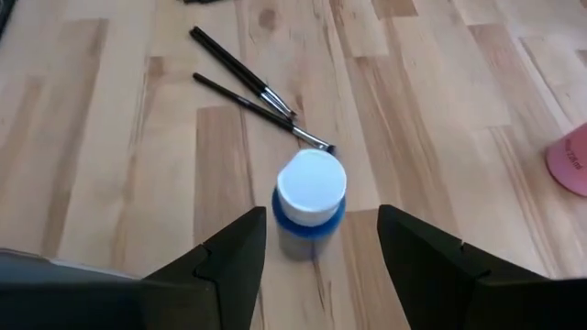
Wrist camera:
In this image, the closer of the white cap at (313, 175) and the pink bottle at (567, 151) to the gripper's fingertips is the white cap.
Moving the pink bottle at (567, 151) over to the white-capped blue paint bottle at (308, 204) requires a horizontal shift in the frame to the left.
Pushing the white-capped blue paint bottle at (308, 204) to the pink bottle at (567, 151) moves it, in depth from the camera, farther
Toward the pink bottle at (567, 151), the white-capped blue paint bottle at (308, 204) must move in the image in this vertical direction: up.
